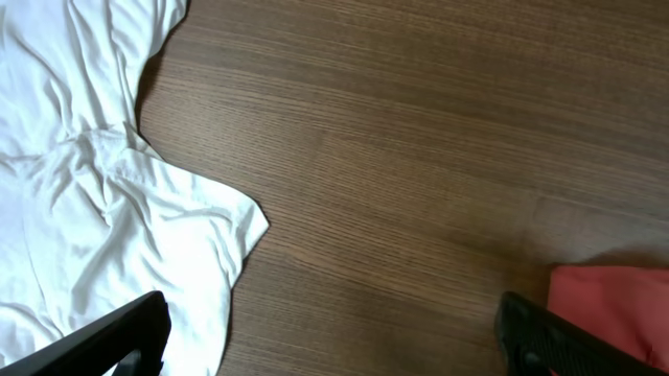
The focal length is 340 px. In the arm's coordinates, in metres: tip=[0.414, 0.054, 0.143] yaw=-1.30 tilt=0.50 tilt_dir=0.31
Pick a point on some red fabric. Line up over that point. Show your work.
Red fabric: at (609, 299)
Spot straight below the gripper: (337, 245)
Offset right in the picture ≈ 0.194 m
Offset up in the picture ≈ -0.036 m
Picture right, in the arm's axes = (cos(yaw), sin(yaw)) = (cos(-1.30), sin(-1.30)) = (0.267, -0.964)
Picture up, in the arm's axes = (-sin(yaw), cos(yaw)) = (0.964, 0.267)
Move = offset right × picture right + offset up × picture up = 0.194 × (0.267, -0.964) + (-0.036) × (0.964, 0.267) = (0.017, -0.197) m
Goal = tip + move = (0.414, 0.054) + (0.017, -0.197) = (0.431, -0.143) m
Distance to move = √(0.017² + (-0.197)²) = 0.198 m
Already lined up (within 0.02 m)? 0.198 ≥ 0.02, so no
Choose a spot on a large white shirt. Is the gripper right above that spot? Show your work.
Large white shirt: at (123, 228)
Spot straight below the gripper: (337, 245)
Offset right in the picture ≈ -0.149 m
Offset up in the picture ≈ 0.010 m
Picture right, in the arm's axes = (cos(yaw), sin(yaw)) = (cos(-1.30), sin(-1.30)) = (0.267, -0.964)
Picture up, in the arm's axes = (-sin(yaw), cos(yaw)) = (0.964, 0.267)
Move = offset right × picture right + offset up × picture up = -0.149 × (0.267, -0.964) + 0.010 × (0.964, 0.267) = (-0.030, 0.146) m
Goal = tip + move = (0.414, 0.054) + (-0.030, 0.146) = (0.384, 0.200) m
Distance to move = √((-0.030)² + 0.146²) = 0.149 m
Lined up (within 0.02 m)? 0.149 ≥ 0.02, so no
